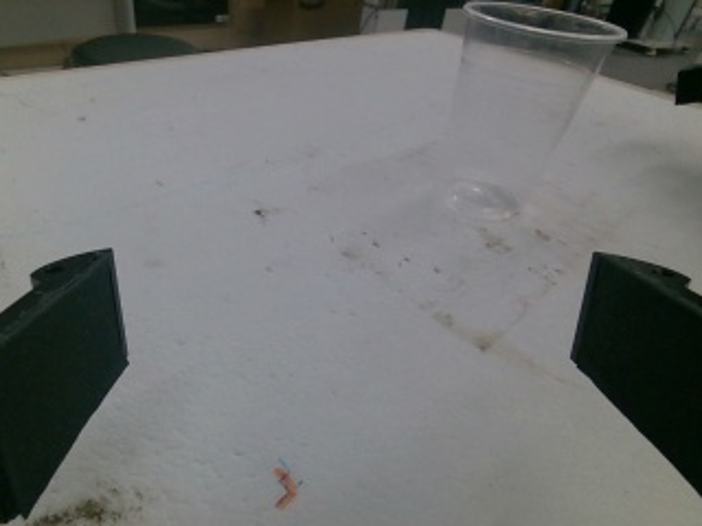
As for the point at <334, 187> and the point at <281, 384>, the farther away is the point at <334, 187>.
The direct distance between the point at <220, 502> and the point at <613, 364> works out to 9.7 centimeters.
In camera coordinates, the point at <613, 364> has a depth of 9.1 centimeters.
The distance separating the point at <411, 395> and the point at <334, 187> is roughly 14.0 centimeters.
The point at <248, 353> sits 16.2 centimeters from the camera.
As the crow flies, the point at <356, 215> to the point at <281, 384> is 11.5 centimeters.
Of the point at <220, 502> and the point at <411, 395>, the shallower in depth is the point at <220, 502>.
